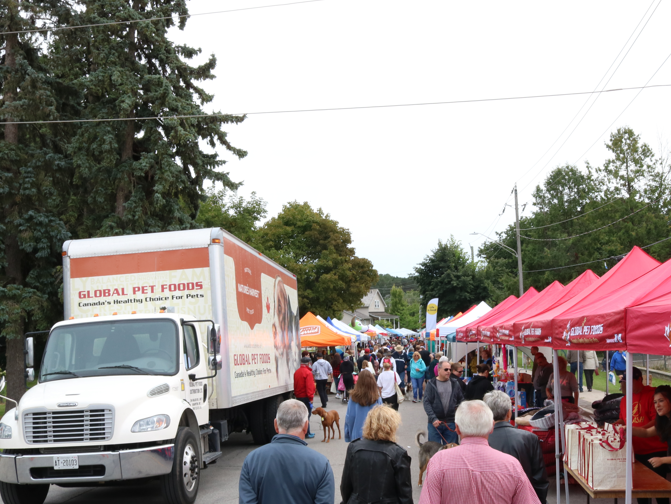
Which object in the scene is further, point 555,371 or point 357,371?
point 357,371

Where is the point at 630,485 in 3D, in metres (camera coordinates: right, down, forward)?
(2.52, 1.99, 6.33)

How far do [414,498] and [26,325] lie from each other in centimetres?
1795

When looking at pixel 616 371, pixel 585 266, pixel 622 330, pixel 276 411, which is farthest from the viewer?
pixel 585 266

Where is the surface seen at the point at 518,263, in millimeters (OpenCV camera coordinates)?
(11308, 690, 45745)

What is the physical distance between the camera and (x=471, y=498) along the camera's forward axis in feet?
13.3

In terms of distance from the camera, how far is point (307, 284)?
191 ft

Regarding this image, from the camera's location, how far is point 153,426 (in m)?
9.39

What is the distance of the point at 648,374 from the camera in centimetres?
1152

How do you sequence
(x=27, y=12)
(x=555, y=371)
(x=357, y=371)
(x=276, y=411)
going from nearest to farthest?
1. (x=555, y=371)
2. (x=276, y=411)
3. (x=27, y=12)
4. (x=357, y=371)

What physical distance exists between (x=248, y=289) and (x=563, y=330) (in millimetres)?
6561

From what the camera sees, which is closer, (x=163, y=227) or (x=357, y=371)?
(x=163, y=227)

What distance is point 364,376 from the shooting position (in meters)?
9.00

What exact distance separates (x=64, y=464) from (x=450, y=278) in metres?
64.8

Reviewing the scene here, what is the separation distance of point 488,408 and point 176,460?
20.7ft

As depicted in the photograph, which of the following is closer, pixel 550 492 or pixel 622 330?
pixel 622 330

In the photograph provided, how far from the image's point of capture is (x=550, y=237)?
7082 cm

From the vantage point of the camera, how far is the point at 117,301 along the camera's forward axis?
460 inches

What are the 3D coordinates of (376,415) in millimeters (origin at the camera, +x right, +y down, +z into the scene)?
(293, 1150, 5296)

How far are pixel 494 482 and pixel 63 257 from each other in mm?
9489

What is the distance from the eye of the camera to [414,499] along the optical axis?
378 inches

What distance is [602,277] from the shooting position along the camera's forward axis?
38.1ft

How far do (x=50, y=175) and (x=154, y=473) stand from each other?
615 inches
